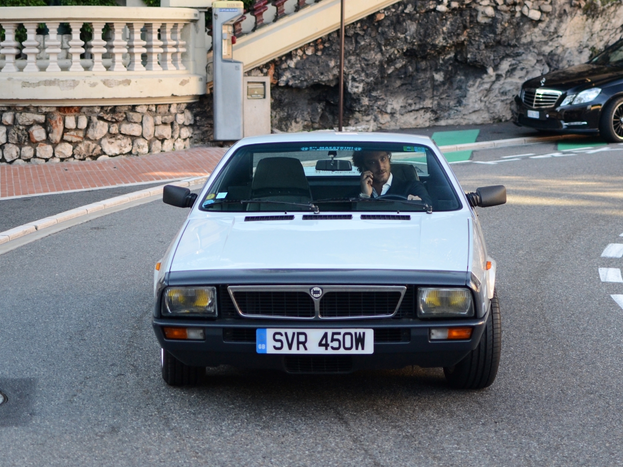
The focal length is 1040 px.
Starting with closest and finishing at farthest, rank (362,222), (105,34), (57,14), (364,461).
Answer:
(364,461) < (362,222) < (57,14) < (105,34)

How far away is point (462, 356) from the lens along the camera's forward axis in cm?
509

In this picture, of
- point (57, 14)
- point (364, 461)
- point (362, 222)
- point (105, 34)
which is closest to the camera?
point (364, 461)

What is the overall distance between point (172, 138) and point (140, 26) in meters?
1.88

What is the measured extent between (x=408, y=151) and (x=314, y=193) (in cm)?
64

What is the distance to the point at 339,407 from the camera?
5355 mm

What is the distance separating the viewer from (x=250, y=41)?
18037 mm

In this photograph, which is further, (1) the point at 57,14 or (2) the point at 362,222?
(1) the point at 57,14

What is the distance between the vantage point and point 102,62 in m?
16.1

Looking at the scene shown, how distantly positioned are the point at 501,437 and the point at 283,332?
114 cm

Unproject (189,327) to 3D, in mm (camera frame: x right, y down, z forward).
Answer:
(-593, 455, 5078)

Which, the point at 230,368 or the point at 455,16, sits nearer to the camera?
the point at 230,368

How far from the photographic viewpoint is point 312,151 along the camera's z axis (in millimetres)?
6510

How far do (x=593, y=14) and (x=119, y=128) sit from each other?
1050 centimetres

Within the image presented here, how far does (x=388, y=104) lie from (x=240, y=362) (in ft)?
49.3

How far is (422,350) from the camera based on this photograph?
5.01m

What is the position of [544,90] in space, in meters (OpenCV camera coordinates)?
(3.93, -2.40, 17.48)

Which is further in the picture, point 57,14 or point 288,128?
point 288,128

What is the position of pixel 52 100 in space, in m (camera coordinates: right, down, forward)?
(-3.88, -1.99, 15.63)

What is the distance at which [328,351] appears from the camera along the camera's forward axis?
16.3ft

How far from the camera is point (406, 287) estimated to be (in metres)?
5.00

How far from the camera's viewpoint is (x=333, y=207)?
6060 mm

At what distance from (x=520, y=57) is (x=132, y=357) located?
622 inches
